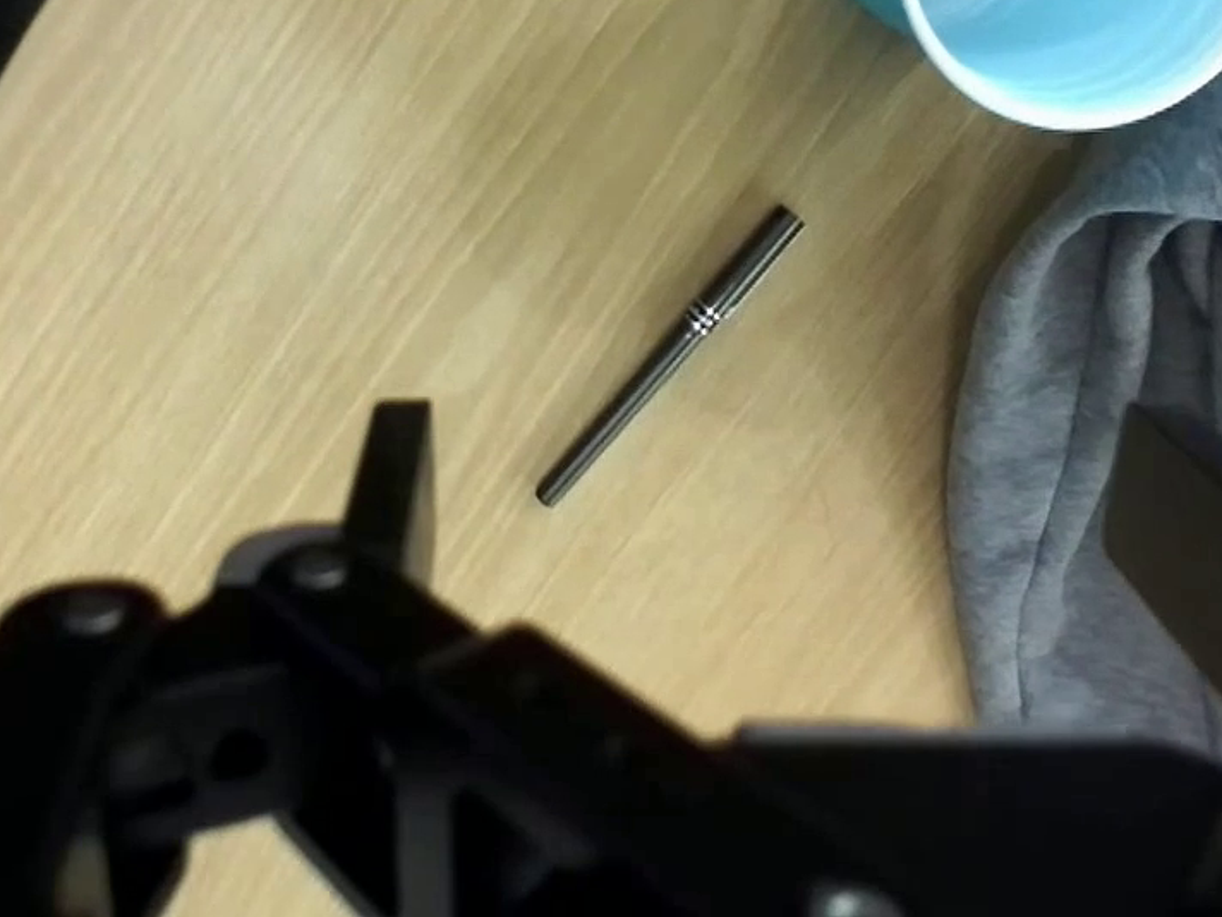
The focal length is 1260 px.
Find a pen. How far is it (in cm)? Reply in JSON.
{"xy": [747, 268], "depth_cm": 43.2}
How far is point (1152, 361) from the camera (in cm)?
41.0
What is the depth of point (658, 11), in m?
0.41
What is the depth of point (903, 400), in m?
0.46
